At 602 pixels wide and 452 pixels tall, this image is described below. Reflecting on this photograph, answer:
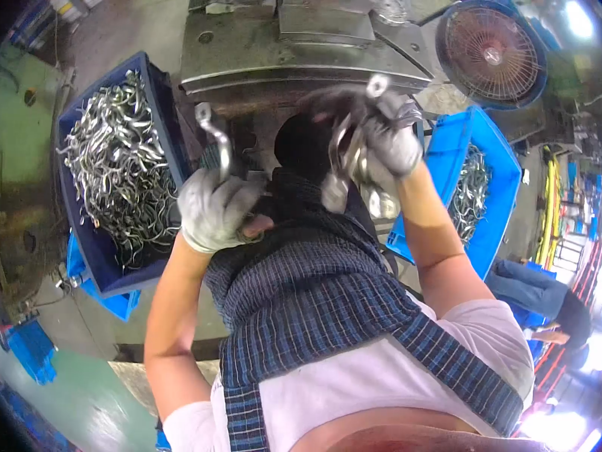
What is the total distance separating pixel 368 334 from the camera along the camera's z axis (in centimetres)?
18.7

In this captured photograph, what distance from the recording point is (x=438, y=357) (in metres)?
0.148

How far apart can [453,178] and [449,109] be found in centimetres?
105.1

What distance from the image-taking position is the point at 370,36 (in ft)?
0.854

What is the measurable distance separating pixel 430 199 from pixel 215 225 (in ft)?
0.816

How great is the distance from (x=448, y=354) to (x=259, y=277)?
0.952ft

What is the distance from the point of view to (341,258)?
14.66 inches

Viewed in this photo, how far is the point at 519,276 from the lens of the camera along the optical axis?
41.31 inches

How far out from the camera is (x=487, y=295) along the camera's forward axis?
0.711ft

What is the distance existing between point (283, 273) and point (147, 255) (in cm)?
44.0

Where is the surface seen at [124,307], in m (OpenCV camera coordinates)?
(-0.850, 0.397, 0.819)

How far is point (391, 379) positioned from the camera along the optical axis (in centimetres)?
14.9

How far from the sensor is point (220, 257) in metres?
0.428

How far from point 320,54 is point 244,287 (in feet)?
1.287

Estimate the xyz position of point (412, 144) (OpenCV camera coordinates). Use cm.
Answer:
(11.7, -8.6, 21.4)

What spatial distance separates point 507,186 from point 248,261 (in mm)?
816

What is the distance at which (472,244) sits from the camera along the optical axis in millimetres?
589

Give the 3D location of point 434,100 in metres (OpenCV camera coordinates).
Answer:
(0.817, -0.774, 1.101)
